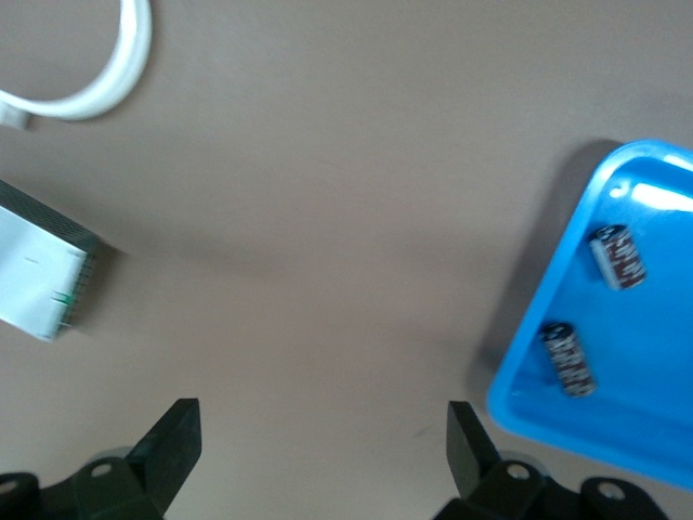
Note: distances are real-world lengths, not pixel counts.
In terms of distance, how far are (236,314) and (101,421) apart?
0.20 meters

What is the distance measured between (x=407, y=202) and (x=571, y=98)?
149 millimetres

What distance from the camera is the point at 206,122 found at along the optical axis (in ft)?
1.14

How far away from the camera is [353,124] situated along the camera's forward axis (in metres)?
0.34

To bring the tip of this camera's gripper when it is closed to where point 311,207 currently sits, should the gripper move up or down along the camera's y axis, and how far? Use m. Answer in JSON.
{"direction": "up", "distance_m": 0.111}

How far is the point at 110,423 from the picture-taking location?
0.43 meters

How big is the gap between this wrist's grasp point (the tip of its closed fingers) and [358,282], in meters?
0.22

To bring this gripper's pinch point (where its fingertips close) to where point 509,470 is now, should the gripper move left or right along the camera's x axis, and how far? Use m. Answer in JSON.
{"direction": "right", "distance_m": 0.050}

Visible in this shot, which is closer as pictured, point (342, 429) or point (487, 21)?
point (487, 21)

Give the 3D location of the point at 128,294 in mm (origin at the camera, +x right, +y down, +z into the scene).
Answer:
(-209, 28, 394)

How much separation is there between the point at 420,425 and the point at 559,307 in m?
0.17

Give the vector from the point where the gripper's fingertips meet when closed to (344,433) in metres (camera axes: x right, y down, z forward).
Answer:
(0.005, 0.108, 0.256)

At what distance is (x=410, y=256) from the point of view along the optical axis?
0.37 meters

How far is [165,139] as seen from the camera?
13.90 inches

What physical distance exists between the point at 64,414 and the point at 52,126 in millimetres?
289

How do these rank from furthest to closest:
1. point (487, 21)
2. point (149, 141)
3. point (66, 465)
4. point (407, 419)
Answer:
point (66, 465), point (407, 419), point (149, 141), point (487, 21)

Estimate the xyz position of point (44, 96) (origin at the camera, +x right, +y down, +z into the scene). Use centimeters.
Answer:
(-25.7, -14.1, 35.0)

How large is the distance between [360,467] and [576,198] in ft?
1.08

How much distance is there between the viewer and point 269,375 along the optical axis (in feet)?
1.34

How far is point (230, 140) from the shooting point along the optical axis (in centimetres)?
35.0

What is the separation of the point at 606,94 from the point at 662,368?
24.8cm

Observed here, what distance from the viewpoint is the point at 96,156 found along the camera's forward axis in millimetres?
361

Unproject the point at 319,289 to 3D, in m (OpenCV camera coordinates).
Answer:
(-0.027, 0.023, 0.381)

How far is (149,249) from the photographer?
1.248 feet

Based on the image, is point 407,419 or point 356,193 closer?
point 356,193

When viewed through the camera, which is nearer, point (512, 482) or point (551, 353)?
point (512, 482)

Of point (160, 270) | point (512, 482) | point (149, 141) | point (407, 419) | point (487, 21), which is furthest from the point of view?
point (407, 419)
